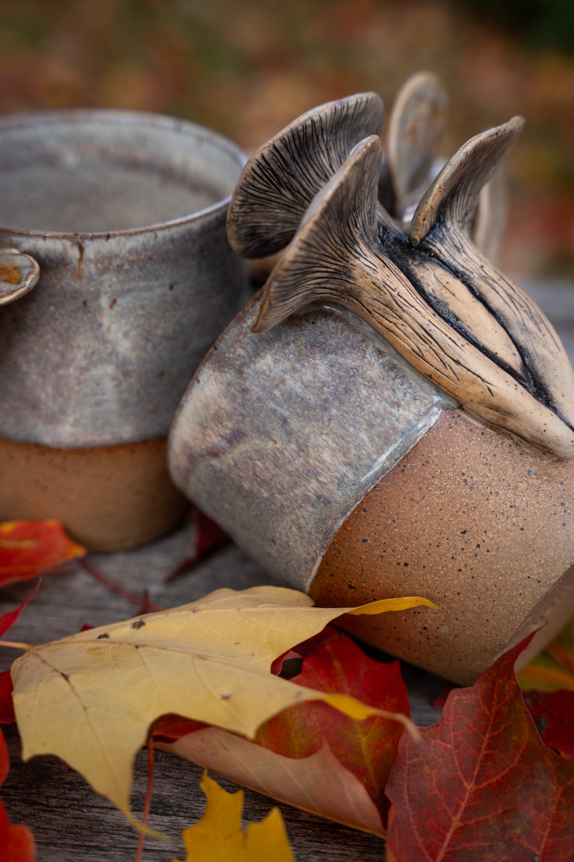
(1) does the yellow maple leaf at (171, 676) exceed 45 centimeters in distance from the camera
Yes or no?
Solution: No.
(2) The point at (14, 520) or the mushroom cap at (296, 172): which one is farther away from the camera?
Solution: The point at (14, 520).
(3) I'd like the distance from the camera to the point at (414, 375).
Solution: 20.9 centimeters.
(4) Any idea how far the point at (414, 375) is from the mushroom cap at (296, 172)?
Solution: 5.0 centimeters.
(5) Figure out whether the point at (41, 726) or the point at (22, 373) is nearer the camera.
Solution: The point at (41, 726).
